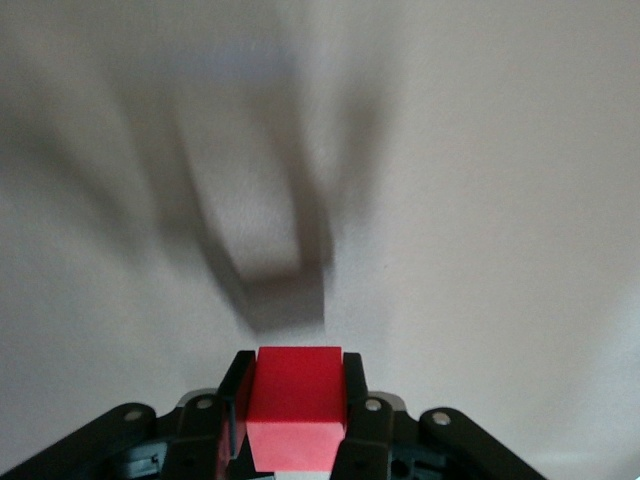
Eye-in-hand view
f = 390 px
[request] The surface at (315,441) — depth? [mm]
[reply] approx. 133 millimeters
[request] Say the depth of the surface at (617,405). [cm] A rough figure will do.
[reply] approx. 28 centimeters
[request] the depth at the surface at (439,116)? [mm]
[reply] approx. 141 millimeters
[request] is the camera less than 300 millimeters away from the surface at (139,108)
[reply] yes
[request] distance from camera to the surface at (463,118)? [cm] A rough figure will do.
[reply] approx. 14 centimeters
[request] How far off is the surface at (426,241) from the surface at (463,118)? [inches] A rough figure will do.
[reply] approx. 2 inches
